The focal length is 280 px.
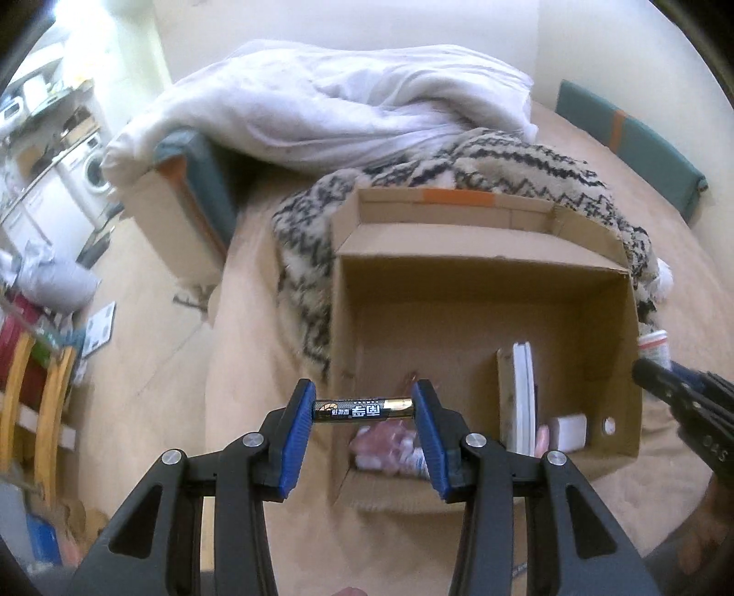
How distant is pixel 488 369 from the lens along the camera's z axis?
27.3 centimetres

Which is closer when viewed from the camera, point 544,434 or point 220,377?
point 544,434

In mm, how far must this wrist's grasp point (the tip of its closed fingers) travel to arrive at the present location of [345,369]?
100

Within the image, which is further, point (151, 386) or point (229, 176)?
point (151, 386)

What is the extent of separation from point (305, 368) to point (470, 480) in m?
0.267

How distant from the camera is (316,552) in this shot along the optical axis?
0.200 metres

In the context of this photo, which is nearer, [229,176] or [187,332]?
[229,176]

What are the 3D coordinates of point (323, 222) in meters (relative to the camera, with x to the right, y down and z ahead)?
(-0.053, -0.119, 0.359)

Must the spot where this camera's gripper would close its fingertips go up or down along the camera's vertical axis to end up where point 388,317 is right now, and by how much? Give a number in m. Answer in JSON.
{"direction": "up", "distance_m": 0.028}

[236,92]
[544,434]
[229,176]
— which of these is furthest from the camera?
[229,176]

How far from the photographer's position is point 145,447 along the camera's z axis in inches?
26.60

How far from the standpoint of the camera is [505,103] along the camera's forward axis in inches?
19.10

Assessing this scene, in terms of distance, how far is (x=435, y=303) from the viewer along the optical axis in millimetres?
298

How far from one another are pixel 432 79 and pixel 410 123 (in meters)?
0.140

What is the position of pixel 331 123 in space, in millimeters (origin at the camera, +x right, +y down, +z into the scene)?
(-56, -324, 406)

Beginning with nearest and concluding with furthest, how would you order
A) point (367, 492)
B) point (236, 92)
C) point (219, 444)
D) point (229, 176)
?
point (367, 492) → point (219, 444) → point (236, 92) → point (229, 176)

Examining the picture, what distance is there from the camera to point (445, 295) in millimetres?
278

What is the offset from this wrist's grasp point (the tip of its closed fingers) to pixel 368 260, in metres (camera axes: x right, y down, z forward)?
(0.004, -0.073, 0.079)

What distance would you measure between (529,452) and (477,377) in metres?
0.098

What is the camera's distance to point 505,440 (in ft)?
0.770

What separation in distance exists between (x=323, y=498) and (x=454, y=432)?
8.78 inches

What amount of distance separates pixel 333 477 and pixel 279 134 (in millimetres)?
469

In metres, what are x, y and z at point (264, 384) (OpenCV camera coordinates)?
(-0.115, 0.085, 0.307)

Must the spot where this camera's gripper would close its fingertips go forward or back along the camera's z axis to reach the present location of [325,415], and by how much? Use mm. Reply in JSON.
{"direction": "back", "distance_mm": 19}

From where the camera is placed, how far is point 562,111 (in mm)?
908

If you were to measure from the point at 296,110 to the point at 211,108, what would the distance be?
0.139m

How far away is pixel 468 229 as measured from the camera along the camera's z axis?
31.8 cm
